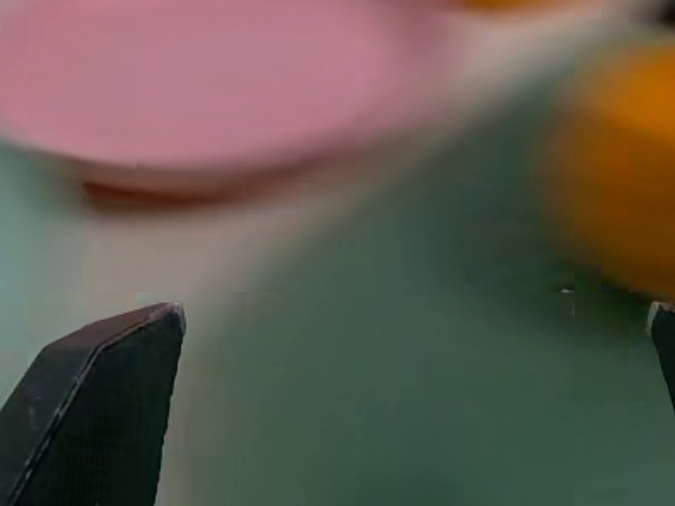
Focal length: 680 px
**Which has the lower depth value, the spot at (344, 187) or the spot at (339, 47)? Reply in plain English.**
The spot at (344, 187) is the nearer one.

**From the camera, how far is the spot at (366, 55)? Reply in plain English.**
About 29.6 cm from the camera.

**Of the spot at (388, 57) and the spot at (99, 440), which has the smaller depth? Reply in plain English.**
The spot at (99, 440) is closer to the camera.

